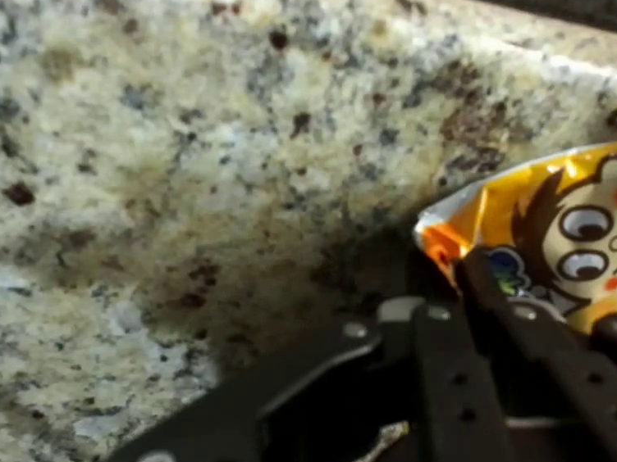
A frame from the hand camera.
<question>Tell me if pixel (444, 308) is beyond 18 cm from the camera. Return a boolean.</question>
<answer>false</answer>
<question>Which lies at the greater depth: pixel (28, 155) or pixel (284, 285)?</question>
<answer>pixel (284, 285)</answer>
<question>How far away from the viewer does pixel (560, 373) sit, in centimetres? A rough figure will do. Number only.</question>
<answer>10</answer>
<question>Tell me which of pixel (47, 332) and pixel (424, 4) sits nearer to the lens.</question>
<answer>pixel (424, 4)</answer>
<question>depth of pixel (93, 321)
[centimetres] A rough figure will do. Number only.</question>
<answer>17</answer>
